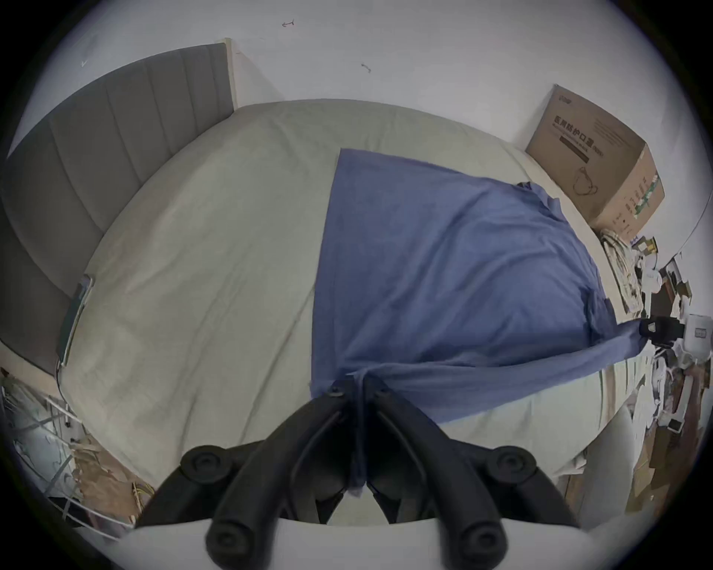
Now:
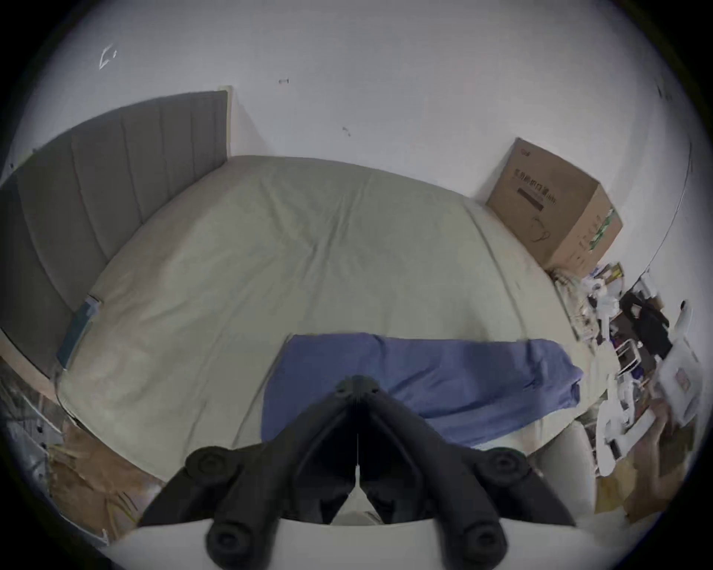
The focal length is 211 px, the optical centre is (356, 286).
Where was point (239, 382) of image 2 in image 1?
[241, 360]
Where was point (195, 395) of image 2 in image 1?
[185, 380]
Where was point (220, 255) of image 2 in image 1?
[221, 197]
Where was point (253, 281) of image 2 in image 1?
[261, 220]
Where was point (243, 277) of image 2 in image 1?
[248, 217]
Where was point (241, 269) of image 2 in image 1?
[246, 209]
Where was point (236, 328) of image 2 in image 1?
[237, 283]
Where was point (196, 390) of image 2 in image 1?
[187, 373]
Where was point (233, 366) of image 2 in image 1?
[232, 337]
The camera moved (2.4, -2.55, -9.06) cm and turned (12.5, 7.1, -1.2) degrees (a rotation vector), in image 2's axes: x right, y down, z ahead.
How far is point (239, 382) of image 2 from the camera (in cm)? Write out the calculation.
Same point in image 1: (241, 360)
Lens distortion: too large to triangulate
Depth ≈ 22.2 cm
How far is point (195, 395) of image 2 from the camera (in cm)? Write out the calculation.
Same point in image 1: (185, 380)
Lens distortion: too large to triangulate
Depth ≈ 19.1 cm
